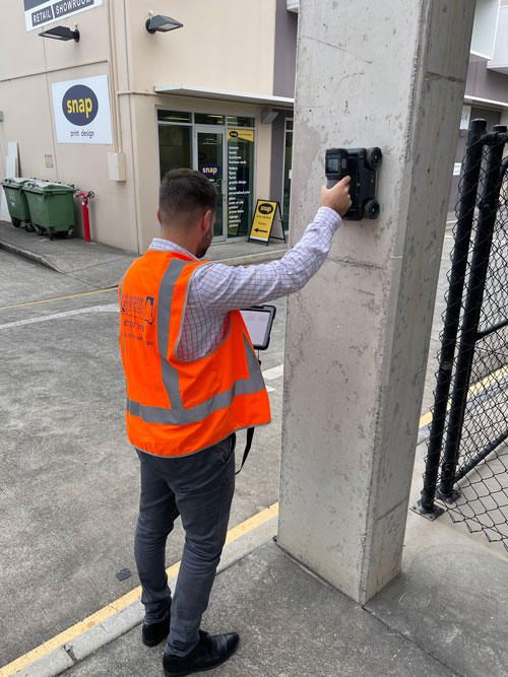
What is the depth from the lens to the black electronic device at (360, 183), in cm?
188.7
